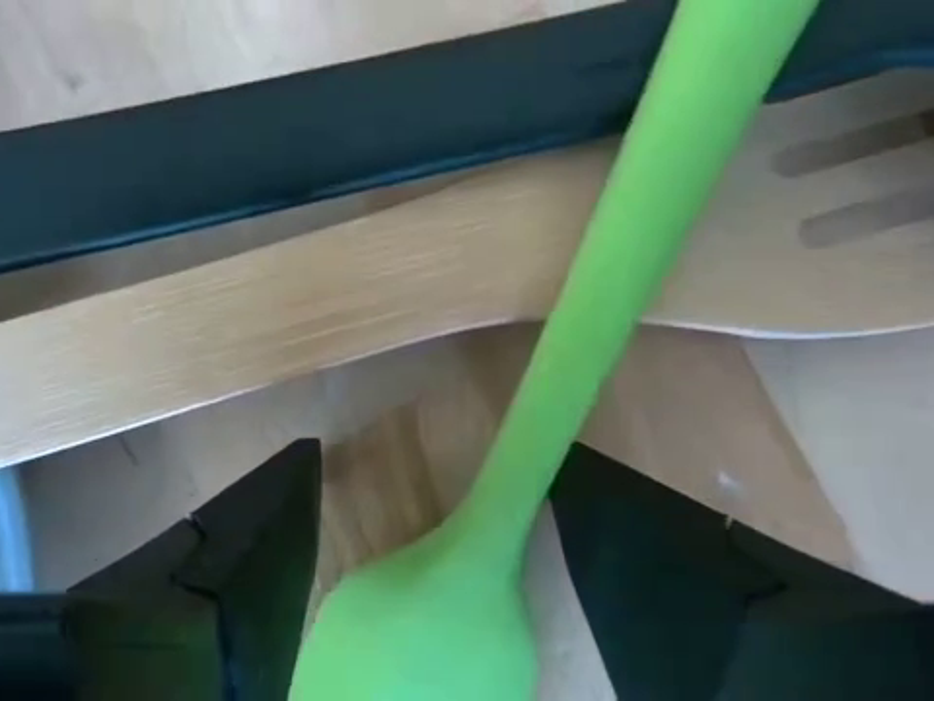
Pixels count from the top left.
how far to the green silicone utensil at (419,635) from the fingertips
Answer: about 2.8cm
